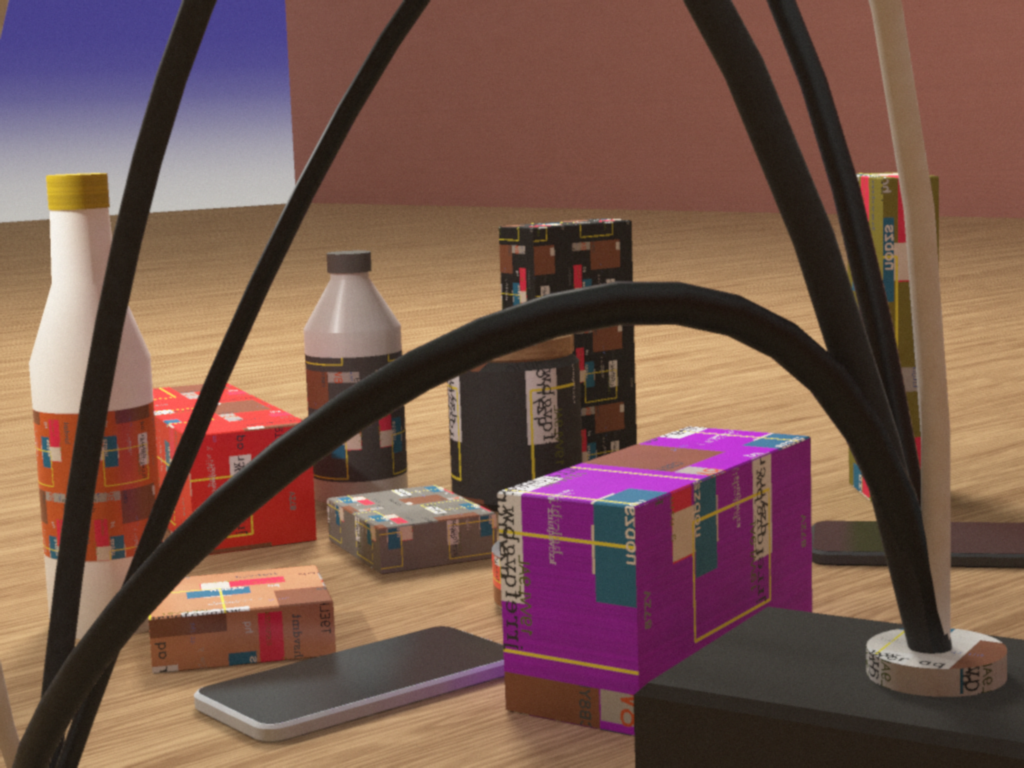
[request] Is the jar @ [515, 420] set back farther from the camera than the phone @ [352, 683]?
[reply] Yes.
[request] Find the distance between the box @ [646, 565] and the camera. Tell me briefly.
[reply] Its depth is about 0.686 m.
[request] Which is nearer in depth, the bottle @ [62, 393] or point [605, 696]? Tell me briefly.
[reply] Looks like point [605, 696].
